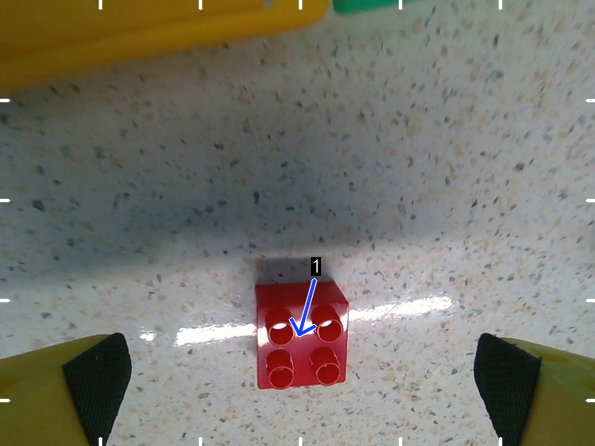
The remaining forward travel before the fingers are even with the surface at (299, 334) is 2.6cm.
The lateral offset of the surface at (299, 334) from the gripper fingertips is 0.1cm to the left.
